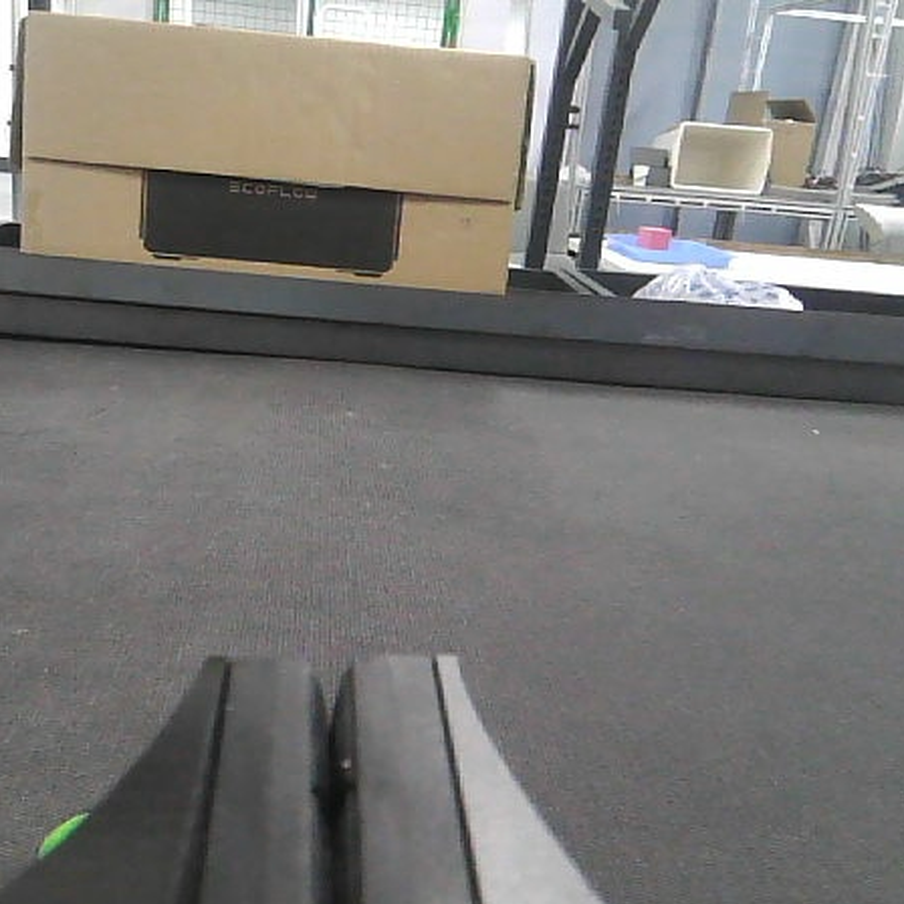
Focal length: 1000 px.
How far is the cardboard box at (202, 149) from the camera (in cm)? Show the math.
Physical size ~ 45.8 cm
Edges: (21, 134), (524, 178)
Size in pixels = sqrt((524 - 21)**2 + (178 - 134)**2) = 505 px
Depth = focal length * physical size / size in pixels = 1000 * 45.8 / 505 = 90.7 cm
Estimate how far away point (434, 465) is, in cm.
68.9
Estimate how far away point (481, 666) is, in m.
0.444
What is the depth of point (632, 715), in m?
0.417
